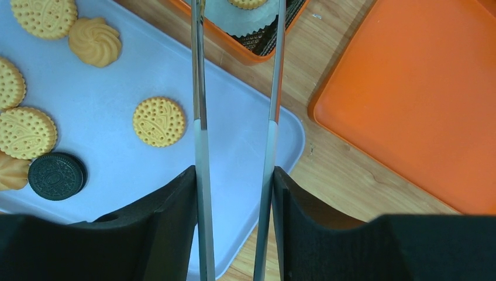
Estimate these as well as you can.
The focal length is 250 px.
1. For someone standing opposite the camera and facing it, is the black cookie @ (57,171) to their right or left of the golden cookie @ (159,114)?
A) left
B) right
B
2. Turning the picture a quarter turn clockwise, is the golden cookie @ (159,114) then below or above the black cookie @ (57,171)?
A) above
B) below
B
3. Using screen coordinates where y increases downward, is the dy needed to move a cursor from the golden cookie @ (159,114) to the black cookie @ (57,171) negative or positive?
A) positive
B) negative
A
